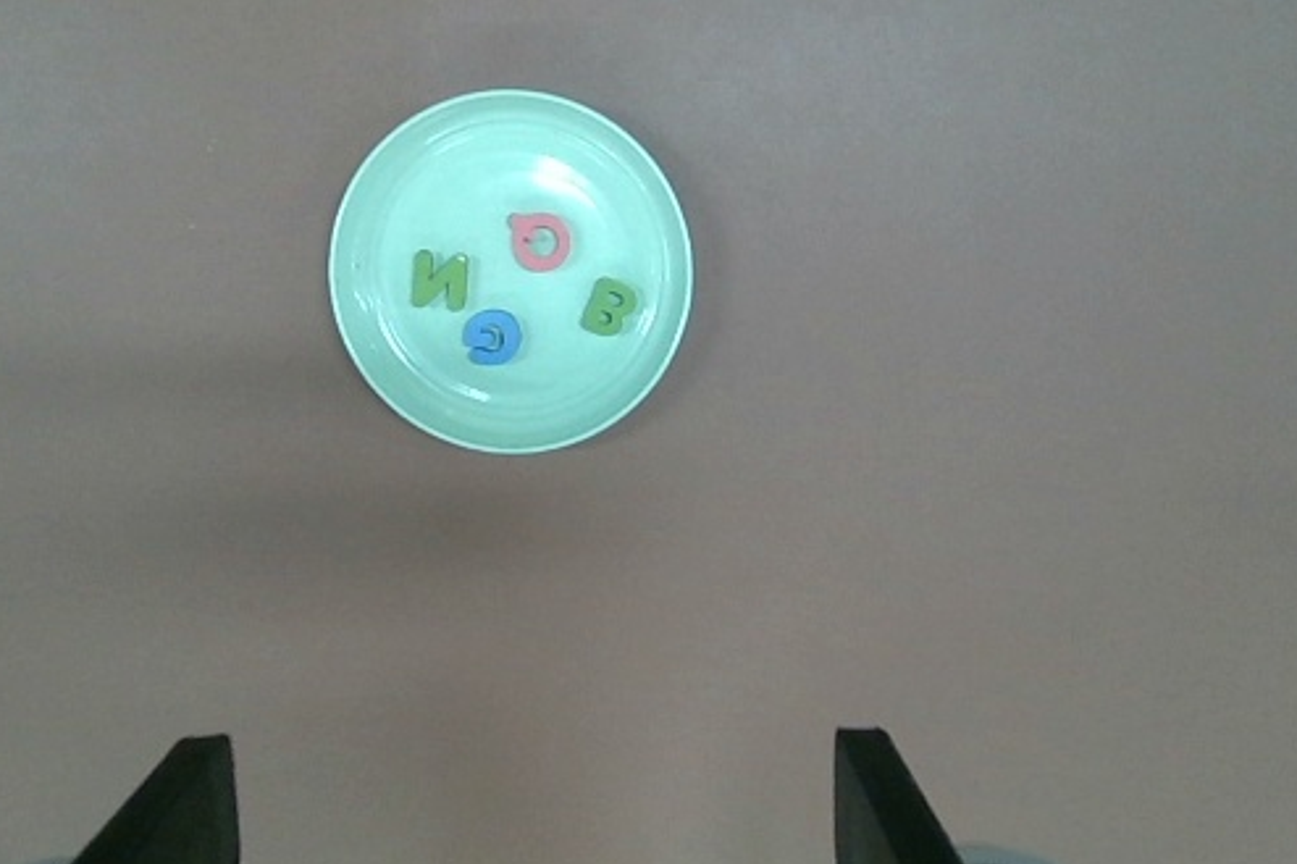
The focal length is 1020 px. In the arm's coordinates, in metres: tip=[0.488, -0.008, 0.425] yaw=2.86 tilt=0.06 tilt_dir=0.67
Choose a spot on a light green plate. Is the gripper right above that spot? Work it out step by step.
Light green plate: pixel (510, 269)
Going straight down, the gripper lands at: (603, 360)
Error right in the picture ≈ -0.051 m
Error up in the picture ≈ 0.052 m
Picture right, in the arm's axes = (cos(yaw), sin(yaw)) = (cos(2.86), sin(2.86)) = (-0.961, 0.278)
Picture up, in the arm's axes = (-sin(yaw), cos(yaw)) = (-0.278, -0.961)
Move = error right * picture right + error up * picture up = -0.051 * (-0.961, 0.278) + 0.052 * (-0.278, -0.961) = (0.035, -0.064) m
Target = tip + move = (0.488, -0.008) + (0.035, -0.064) = (0.523, -0.072) m
Length of the move = sqrt(0.035^2 + (-0.064)^2) = 0.073 m
Lined up (within 0.02 m)? 0.073 >= 0.02, so no
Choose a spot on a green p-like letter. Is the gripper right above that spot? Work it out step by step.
Green p-like letter: pixel (434, 282)
Going straight down, the gripper lands at: (603, 360)
Error right in the picture ≈ -0.095 m
Error up in the picture ≈ 0.045 m
Picture right, in the arm's axes = (cos(yaw), sin(yaw)) = (cos(2.86), sin(2.86)) = (-0.961, 0.278)
Picture up, in the arm's axes = (-sin(yaw), cos(yaw)) = (-0.278, -0.961)
Move = error right * picture right + error up * picture up = -0.095 * (-0.961, 0.278) + 0.045 * (-0.278, -0.961) = (0.079, -0.070) m
Target = tip + move = (0.488, -0.008) + (0.079, -0.070) = (0.567, -0.078) m
Length of the move = sqrt(0.079^2 + (-0.070)^2) = 0.106 m
Lined up (within 0.02 m)? 0.106 >= 0.02, so no
